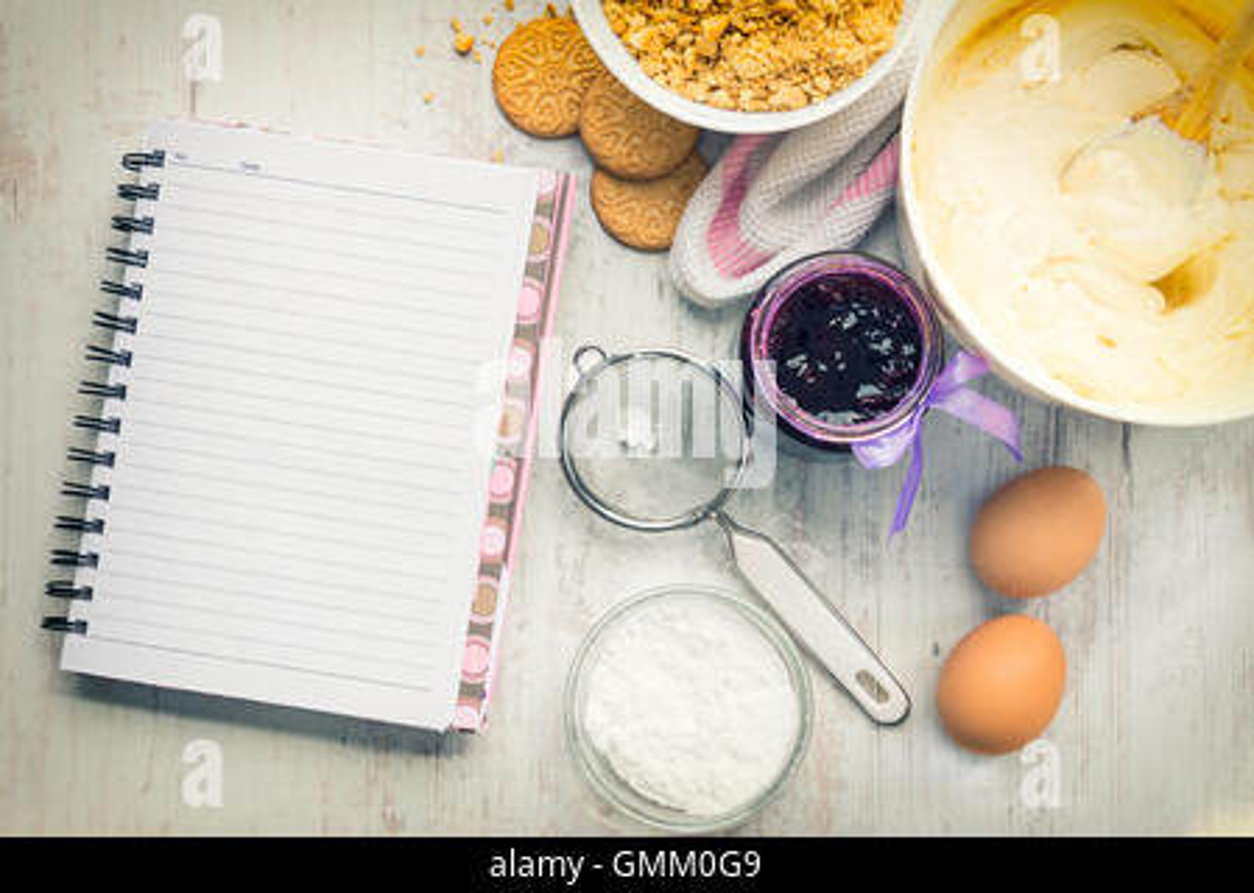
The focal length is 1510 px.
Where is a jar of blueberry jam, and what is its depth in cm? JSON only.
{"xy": [839, 350], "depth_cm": 54.9}
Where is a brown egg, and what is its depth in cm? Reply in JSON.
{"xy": [1037, 531], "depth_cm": 55.8}
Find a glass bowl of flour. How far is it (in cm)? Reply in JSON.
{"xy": [688, 710], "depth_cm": 57.9}
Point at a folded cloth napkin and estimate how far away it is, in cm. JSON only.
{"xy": [791, 196], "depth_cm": 57.6}
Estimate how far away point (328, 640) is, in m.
0.58
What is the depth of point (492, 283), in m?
0.58
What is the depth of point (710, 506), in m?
0.58
